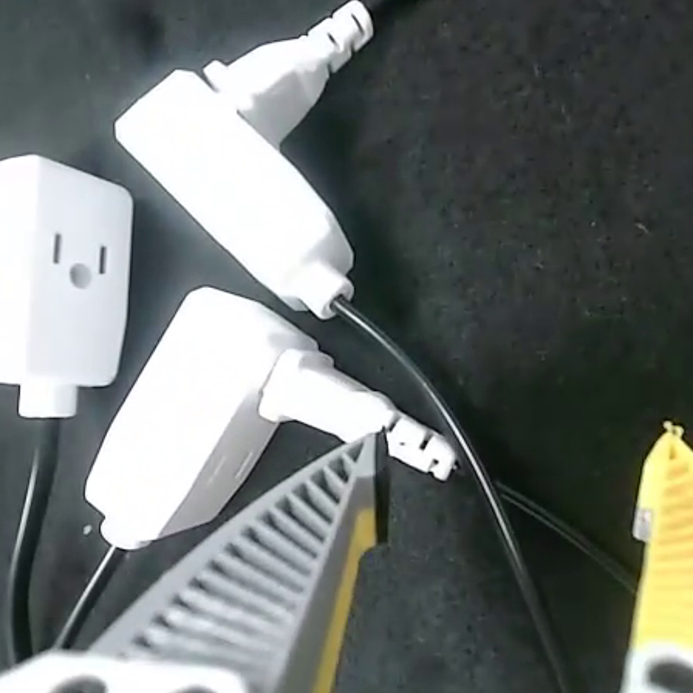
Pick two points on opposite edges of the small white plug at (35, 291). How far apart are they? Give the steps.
True size ≈ 5.6 cm
Edge pixels: (35, 157), (35, 416)
Apparent size = 416 - 157 = 259 px
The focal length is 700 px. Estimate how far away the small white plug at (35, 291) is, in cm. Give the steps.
Depth = focal length · true size / apparent size = 700 · 5.6 / 259 = 15.1 cm
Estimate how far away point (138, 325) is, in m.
0.170
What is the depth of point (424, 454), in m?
0.135
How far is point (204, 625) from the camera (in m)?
0.083
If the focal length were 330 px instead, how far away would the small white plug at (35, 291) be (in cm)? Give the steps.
Depth = focal length · true size / apparent size = 330 · 5.6 / 259 = 7.1 cm
